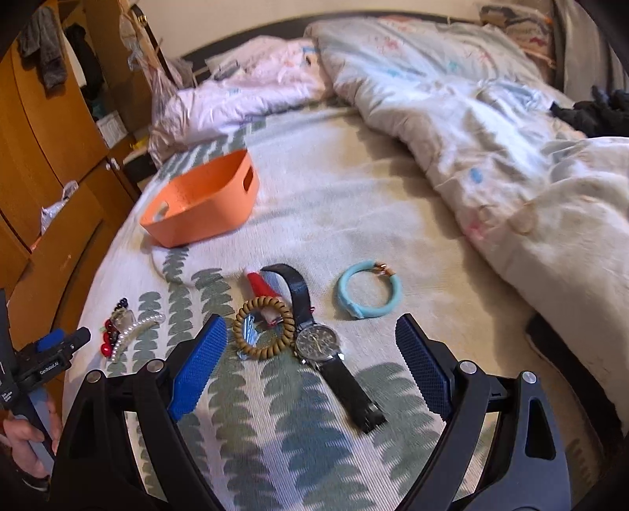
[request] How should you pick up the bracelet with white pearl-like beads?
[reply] Gently, without pulling on the beads.
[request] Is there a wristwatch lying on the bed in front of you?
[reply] Yes, a wristwatch with a dark strap is lying on the bed.
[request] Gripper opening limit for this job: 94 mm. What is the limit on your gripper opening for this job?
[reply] 94 mm.
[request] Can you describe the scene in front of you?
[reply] I see a bed with a leaf-patterned sheet and rumpled, pale patterned bedding towards the back. A wristwatch, a few bracelets or bands and an orange container are spread out on the sheet. Wooden furniture stands on the left, and black gripper jaws with blue pads are in the foreground.
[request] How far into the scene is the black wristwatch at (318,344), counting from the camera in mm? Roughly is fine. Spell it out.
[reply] One hundred ninety-five millimetres
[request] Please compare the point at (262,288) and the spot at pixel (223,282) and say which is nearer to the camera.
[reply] The point at (262,288)
